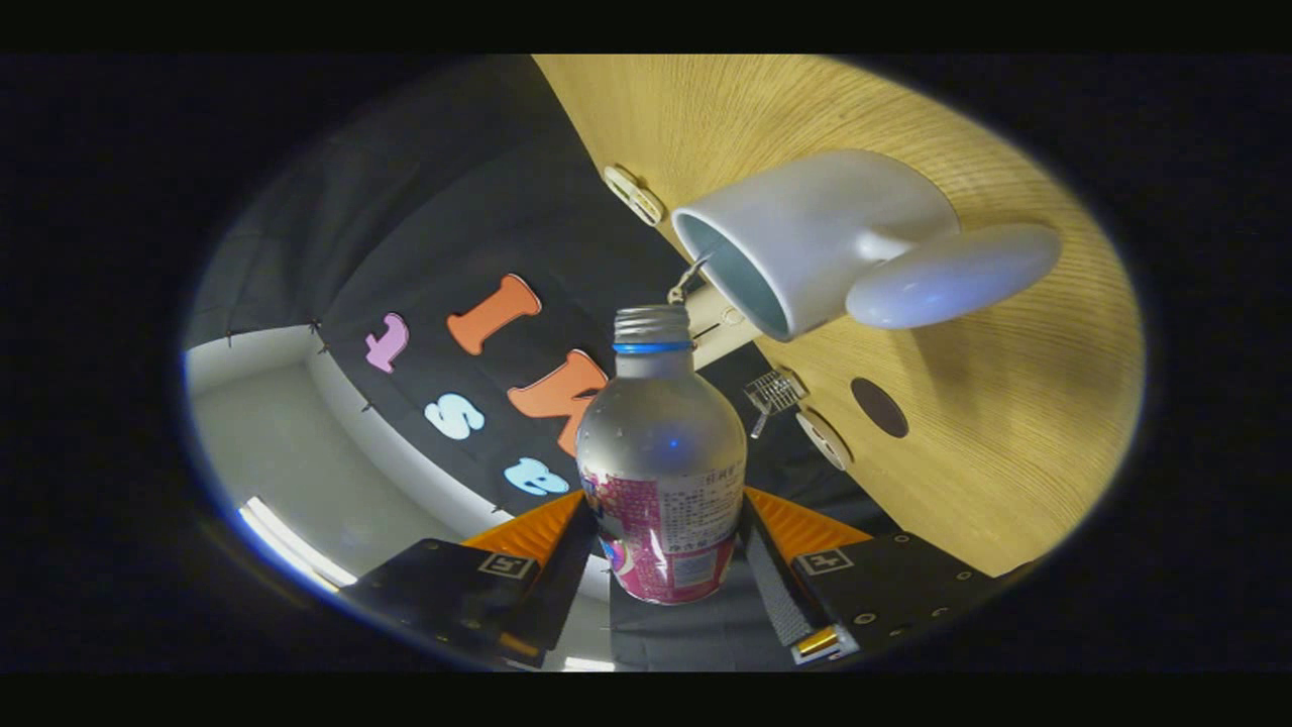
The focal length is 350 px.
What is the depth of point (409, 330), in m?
0.685
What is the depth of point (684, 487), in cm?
9.9
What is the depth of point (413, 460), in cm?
102.7
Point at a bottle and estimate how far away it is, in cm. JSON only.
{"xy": [661, 450], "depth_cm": 9.8}
